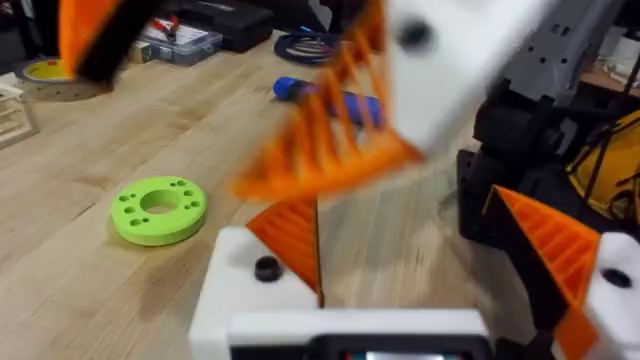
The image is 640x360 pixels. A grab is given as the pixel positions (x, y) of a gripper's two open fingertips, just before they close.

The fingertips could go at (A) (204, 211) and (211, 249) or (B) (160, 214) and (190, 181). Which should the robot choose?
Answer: B

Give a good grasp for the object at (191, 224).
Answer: [[118, 244], [157, 212]]

